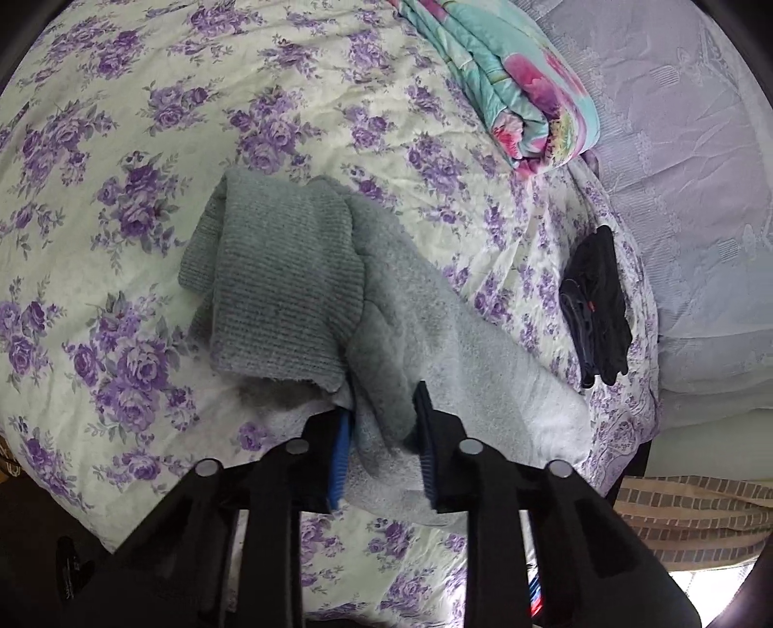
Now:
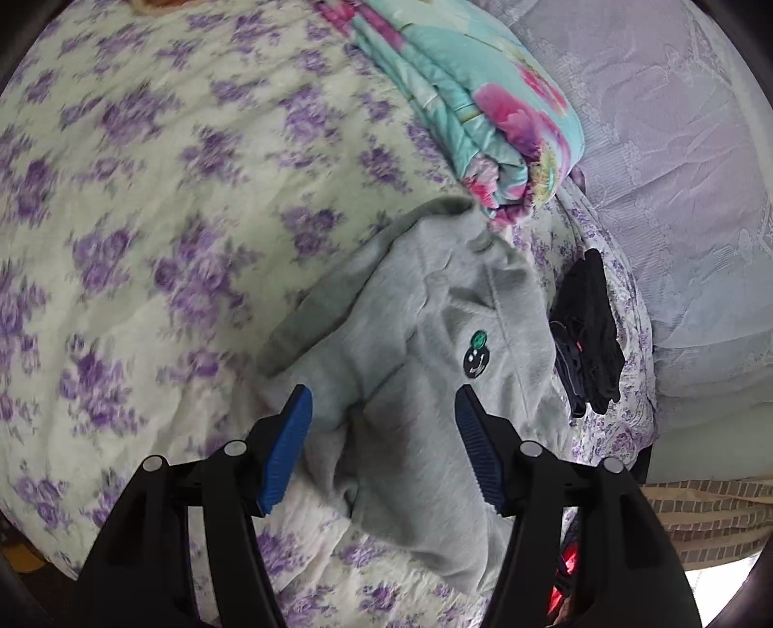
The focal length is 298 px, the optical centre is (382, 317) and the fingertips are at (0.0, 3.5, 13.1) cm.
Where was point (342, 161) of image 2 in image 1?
[394, 87]
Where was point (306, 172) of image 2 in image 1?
[365, 86]
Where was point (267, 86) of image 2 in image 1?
[335, 24]
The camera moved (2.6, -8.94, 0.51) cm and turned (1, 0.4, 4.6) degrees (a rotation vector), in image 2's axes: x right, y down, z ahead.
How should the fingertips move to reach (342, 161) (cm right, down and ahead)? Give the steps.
In image 1: (394, 87)
Lens distortion: too large to triangulate
Estimated depth ≈ 22.6 cm
Right of the camera ≈ -3.4 cm
Down from the camera ≈ -13.3 cm
Offset = (right, down, depth) − fingertips = (-3.4, -13.3, 22.6) − (0.0, 3.5, 13.1) = (-3.4, -16.8, 9.5) cm
If I closed now, would that point be between the fingertips? no
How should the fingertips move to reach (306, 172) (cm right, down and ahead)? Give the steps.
In image 1: (365, 86)
Lens distortion: too large to triangulate
Estimated depth ≈ 20.6 cm
Right of the camera ≈ -5.9 cm
Down from the camera ≈ -11.3 cm
Offset = (right, down, depth) − fingertips = (-5.9, -11.3, 20.6) − (0.0, 3.5, 13.1) = (-5.9, -14.8, 7.5) cm
If I closed now, would that point be between the fingertips? no
